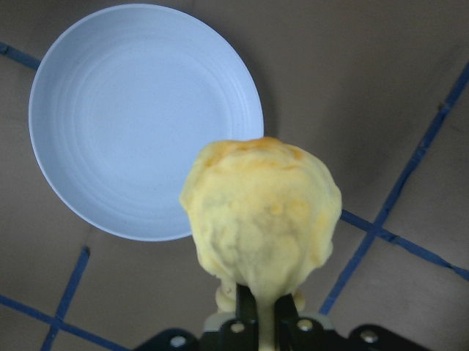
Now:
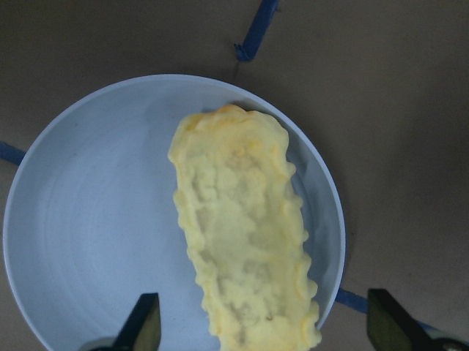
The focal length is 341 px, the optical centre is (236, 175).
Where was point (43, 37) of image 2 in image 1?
out of view
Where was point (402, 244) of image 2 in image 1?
[312, 141]
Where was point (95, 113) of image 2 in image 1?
[90, 32]
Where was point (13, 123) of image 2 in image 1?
[32, 40]
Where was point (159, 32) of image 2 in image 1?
out of view
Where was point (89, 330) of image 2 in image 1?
[88, 191]
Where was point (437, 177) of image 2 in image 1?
[340, 92]
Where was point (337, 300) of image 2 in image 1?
hidden
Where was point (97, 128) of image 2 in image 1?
[92, 44]
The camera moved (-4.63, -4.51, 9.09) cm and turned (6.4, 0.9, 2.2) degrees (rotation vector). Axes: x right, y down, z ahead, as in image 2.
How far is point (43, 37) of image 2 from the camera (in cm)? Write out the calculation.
Same point in image 1: out of view, so can't triangulate
Depth by eye ≈ 21.0 cm
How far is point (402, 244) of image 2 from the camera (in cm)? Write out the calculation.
Same point in image 1: (312, 141)
Lens distortion: small
Corrected for the turn = (312, 141) rotated by (-6.4, -0.9, -2.2) degrees = (305, 176)
Parallax in x = 305 - 402 = -97 px
Pixels from centre = 305 - 236 = 69 px
Depth = (focal length · move right - pixels from centre · move ahead) / parallax = (341 · (-4.63) - 69 · 9.09) / (-97) = (-1578.83 - 627.21) / (-97) = -2206.04 / (-97) = 22.7 cm
